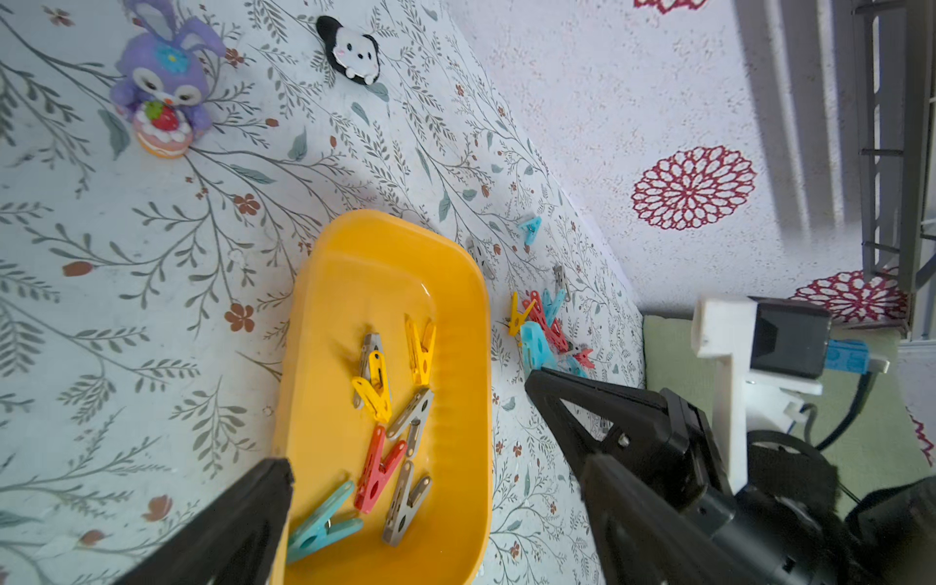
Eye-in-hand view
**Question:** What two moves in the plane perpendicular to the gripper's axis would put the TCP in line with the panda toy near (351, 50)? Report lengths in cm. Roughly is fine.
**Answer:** 8 cm left, 14 cm up

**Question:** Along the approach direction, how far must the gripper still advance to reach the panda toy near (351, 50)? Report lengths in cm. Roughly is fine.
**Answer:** 30 cm

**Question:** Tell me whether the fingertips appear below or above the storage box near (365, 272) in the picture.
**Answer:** Below

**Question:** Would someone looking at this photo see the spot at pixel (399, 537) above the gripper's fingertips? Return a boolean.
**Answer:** False

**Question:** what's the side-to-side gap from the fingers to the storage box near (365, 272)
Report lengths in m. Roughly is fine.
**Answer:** 0.07 m left

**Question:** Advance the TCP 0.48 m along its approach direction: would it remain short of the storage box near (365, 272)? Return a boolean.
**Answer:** False

